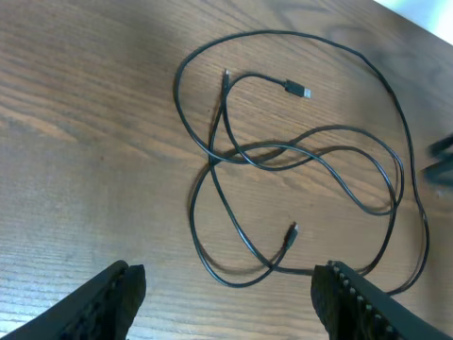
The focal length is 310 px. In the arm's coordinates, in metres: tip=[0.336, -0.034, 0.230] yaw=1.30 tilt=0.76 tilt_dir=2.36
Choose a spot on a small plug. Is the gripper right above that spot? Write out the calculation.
Small plug: pixel (293, 88)
Spot straight below the gripper: (127, 242)
Offset right in the image ≈ 0.202 m
Offset up in the image ≈ 0.203 m
Image right, in the arm's axes = (cos(yaw), sin(yaw)) = (cos(1.30), sin(1.30)) = (0.267, 0.964)
Image up, in the arm's axes = (-sin(yaw), cos(yaw)) = (-0.964, 0.267)
Move = offset right × image right + offset up × image up = 0.202 × (0.267, 0.964) + 0.203 × (-0.964, 0.267) = (-0.142, 0.249) m
Goal = tip + move = (0.336, -0.034) + (-0.142, 0.249) = (0.194, 0.215) m
Length of the move = √((-0.142)² + 0.249²) = 0.287 m
Lined up (within 0.02 m)? 0.287 ≥ 0.02, so no
